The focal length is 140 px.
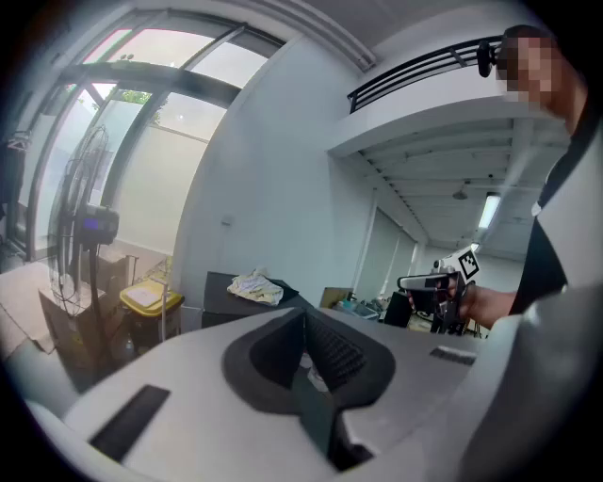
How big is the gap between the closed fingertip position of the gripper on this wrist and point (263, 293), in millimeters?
716

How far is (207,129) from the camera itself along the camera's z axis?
1.126 metres

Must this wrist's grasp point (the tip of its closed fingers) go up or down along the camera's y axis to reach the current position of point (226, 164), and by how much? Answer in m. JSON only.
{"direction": "up", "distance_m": 0.709}

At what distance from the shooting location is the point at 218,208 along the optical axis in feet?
3.516

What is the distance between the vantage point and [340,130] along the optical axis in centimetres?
144.6

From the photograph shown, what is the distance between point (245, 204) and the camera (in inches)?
46.74

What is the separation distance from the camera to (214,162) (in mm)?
993

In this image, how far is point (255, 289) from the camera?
2.391 ft

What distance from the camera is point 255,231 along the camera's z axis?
4.149 feet

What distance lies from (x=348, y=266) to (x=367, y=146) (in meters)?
1.599

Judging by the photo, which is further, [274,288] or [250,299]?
[274,288]

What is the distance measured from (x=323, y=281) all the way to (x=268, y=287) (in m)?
1.112

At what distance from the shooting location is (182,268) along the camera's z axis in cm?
95.6

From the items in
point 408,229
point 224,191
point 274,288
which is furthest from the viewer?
point 408,229

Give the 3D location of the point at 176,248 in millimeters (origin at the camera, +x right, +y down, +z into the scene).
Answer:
(-996, 62, 916)

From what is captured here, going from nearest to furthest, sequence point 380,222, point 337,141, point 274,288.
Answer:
point 274,288 → point 337,141 → point 380,222

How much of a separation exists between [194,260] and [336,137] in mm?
1981

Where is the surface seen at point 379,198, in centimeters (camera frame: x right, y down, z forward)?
(141.6, -77.1, 234.1)

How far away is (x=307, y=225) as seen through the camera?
1560mm

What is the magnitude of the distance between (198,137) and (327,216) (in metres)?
1.710

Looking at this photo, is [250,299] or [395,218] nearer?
[250,299]

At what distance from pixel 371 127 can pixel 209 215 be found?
167.3 cm

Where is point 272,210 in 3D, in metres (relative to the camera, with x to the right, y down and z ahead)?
(-0.276, -0.288, 1.329)

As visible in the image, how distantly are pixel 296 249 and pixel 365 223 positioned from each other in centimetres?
129.5

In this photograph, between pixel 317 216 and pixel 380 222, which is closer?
pixel 317 216

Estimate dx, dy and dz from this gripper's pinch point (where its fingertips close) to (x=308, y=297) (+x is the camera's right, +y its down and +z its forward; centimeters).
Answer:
(7.9, 65.3, 157.5)

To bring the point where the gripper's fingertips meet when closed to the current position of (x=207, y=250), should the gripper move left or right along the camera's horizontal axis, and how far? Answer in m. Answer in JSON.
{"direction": "left", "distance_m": 0.795}
